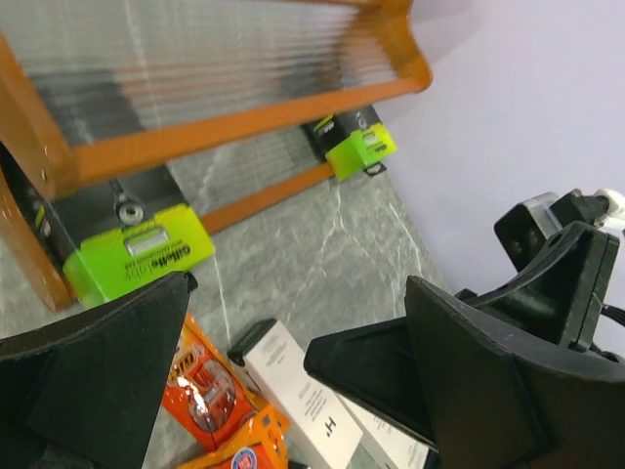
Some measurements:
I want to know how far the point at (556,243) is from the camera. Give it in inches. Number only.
6.1
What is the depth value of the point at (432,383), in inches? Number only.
4.5
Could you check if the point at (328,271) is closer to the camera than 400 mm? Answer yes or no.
no
